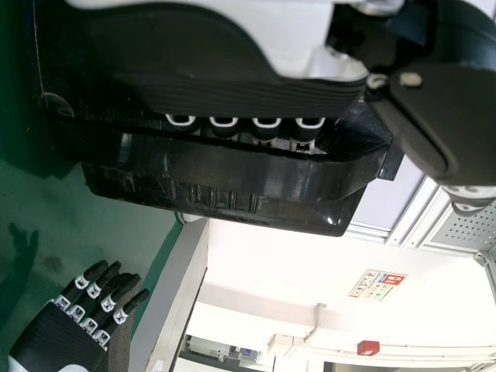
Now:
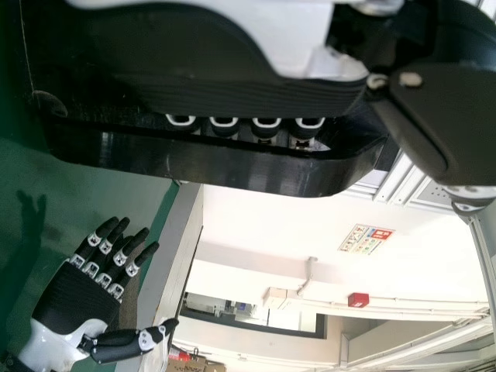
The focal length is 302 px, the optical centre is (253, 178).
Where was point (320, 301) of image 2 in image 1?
[328, 349]
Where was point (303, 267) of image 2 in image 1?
[311, 314]
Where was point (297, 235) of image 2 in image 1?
[305, 280]
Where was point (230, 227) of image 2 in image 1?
[236, 271]
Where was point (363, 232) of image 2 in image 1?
[375, 278]
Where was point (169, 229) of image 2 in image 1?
[172, 270]
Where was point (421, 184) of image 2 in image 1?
[435, 226]
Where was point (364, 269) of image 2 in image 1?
[375, 315]
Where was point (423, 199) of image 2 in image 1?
[437, 242]
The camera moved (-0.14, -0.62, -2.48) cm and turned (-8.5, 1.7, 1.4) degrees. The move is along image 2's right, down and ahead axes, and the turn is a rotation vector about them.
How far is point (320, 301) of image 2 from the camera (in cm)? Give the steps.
In image 1: (328, 349)
Lens distortion: too large to triangulate
Depth by eye: about 121.5 cm
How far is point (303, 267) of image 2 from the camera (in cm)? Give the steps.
In image 1: (311, 314)
Lens distortion: too large to triangulate
Depth by eye: about 120.3 cm
